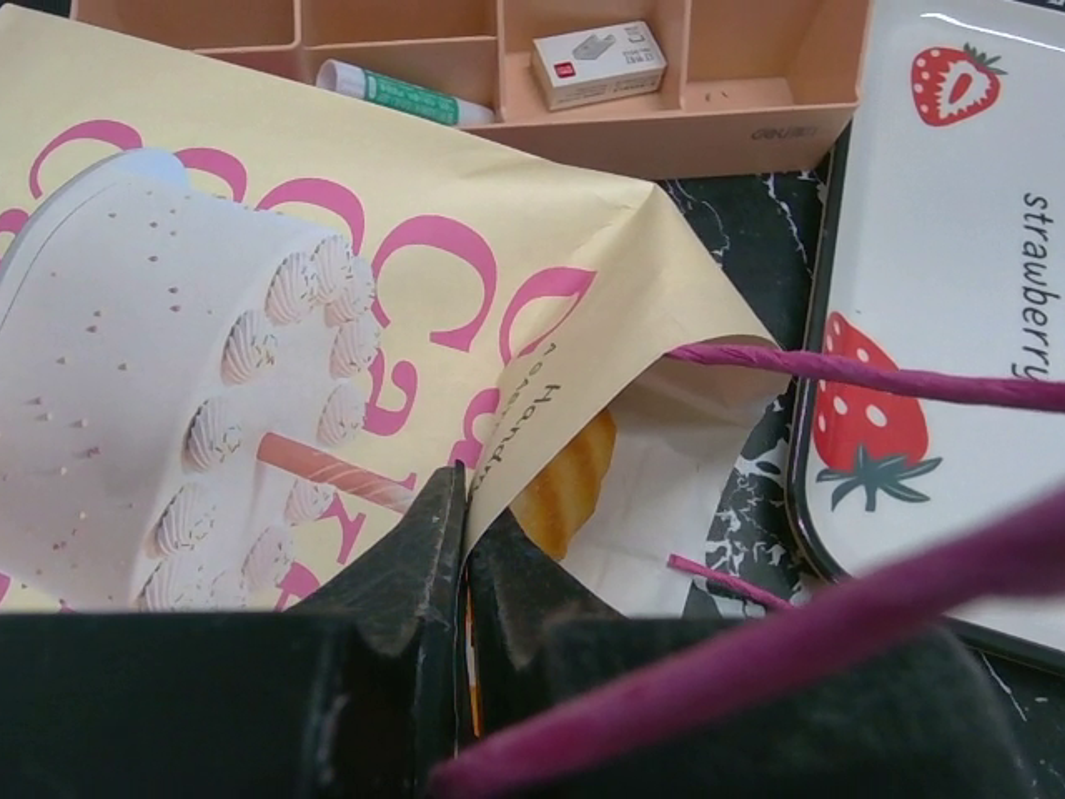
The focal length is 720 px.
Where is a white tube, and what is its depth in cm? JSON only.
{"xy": [460, 109], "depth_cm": 31.2}
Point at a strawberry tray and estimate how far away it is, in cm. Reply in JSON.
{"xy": [1009, 237], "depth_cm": 33.8}
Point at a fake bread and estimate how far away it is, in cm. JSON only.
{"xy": [553, 506], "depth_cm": 24.7}
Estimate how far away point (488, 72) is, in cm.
31.1
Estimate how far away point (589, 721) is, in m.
0.031
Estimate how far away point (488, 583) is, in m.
0.090
